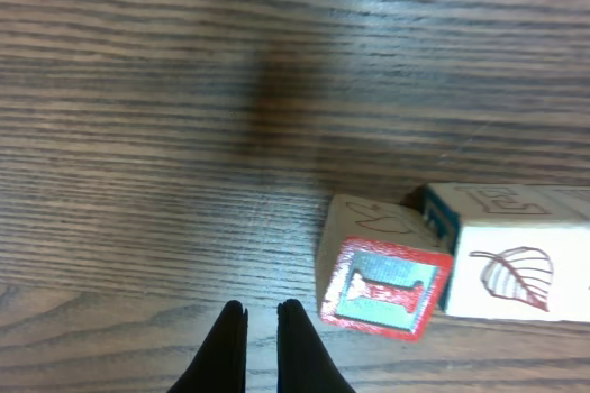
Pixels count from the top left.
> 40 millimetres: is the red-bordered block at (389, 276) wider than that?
nope
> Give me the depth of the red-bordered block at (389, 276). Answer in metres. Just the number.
0.096
